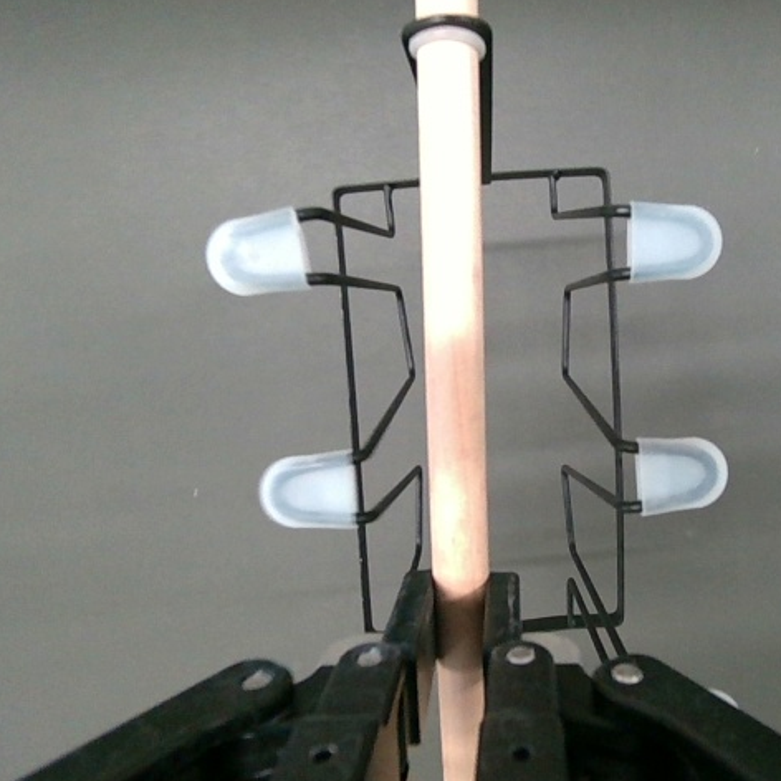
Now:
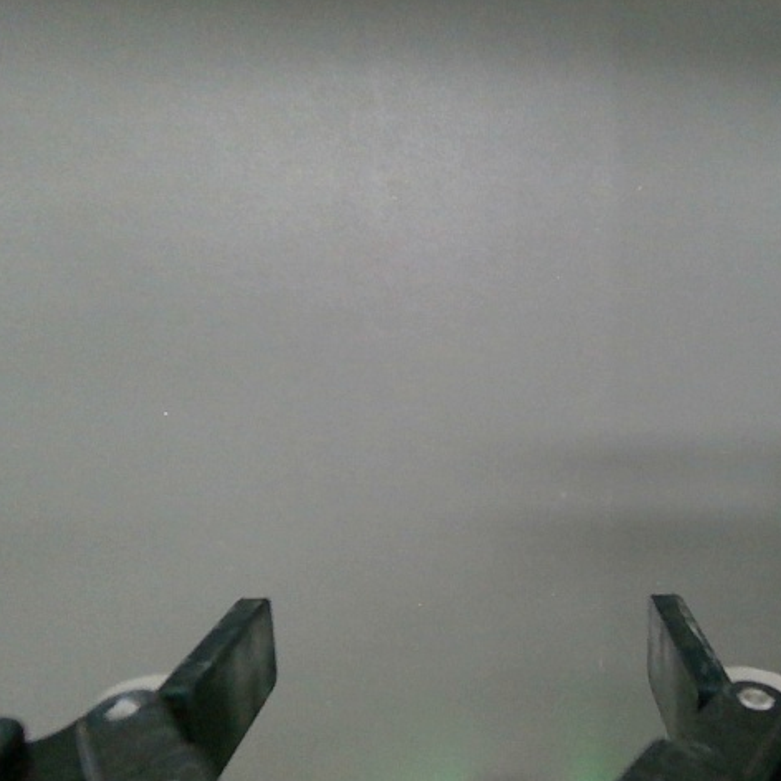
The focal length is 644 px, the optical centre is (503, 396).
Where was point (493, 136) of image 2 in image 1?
[569, 106]
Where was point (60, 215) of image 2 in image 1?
[33, 264]
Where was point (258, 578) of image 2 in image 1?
hidden
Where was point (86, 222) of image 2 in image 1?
[67, 268]
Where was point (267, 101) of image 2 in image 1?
[278, 91]
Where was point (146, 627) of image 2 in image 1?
hidden
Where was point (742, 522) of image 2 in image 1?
out of view
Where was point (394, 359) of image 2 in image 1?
hidden
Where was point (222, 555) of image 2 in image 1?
[282, 649]
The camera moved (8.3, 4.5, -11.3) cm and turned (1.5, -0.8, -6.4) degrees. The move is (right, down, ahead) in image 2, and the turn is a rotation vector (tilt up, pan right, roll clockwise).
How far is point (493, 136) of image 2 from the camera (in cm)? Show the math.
Same point in image 1: (569, 106)
Lens distortion: small
With the camera's turn undone = (569, 106) rotated by (-1.5, 0.8, 6.4) degrees = (608, 135)
Shift in x = 608 - 493 = 115 px
Pixels from centre = 608 - 503 = 105 px
Depth = (focal length * move right - pixels from centre * move ahead) / shift = (644 * 8.3 - 105 * (-11.3)) / 115 = (5345.2 - (-1186.5)) / 115 = 6531.7 / 115 = 56.8 cm
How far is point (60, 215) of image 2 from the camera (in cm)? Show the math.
Same point in image 1: (33, 264)
Lens distortion: small
With the camera's turn undone = (33, 264) rotated by (-1.5, 0.8, 6.4) degrees = (66, 233)
Shift in y = 233 - 215 = 18 px
Pixels from centre = 233 - 396 = -163 px
Depth = (focal length * move down - pixels from centre * move ahead) / shift = (644 * 4.5 - (-163) * (-11.3)) / 18 = (2898 - 1841.9) / 18 = 1056.1 / 18 = 58.7 cm
